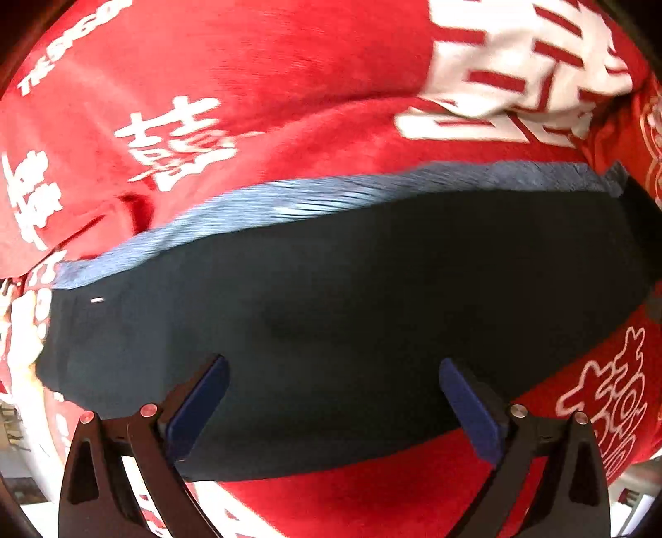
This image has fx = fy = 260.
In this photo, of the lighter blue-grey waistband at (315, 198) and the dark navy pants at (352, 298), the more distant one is the lighter blue-grey waistband.
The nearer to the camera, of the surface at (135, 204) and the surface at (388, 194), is the surface at (388, 194).
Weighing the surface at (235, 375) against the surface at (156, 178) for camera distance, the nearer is the surface at (235, 375).
